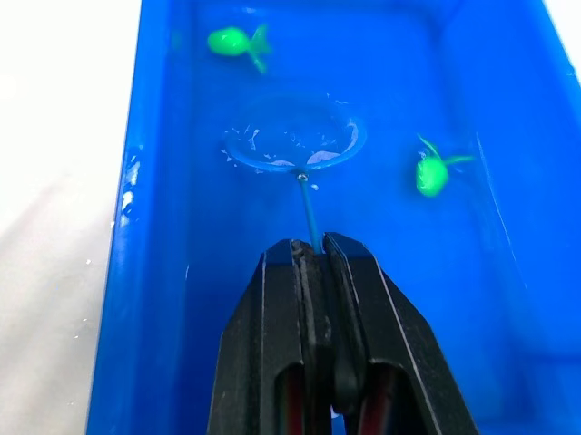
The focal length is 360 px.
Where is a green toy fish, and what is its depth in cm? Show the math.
Position in the image: (231, 41)
Opposite edges: (215, 52), (269, 48)
Apparent size = √((269 - 215)² + (52 - 48)²) = 54 px
Physical size ≈ 3.1 cm
Distance = focal length · physical size / apparent size = 360 · 3.1 / 54 = 20.7 cm
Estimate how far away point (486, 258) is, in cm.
18.0
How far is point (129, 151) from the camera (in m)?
0.11
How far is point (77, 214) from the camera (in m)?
0.17
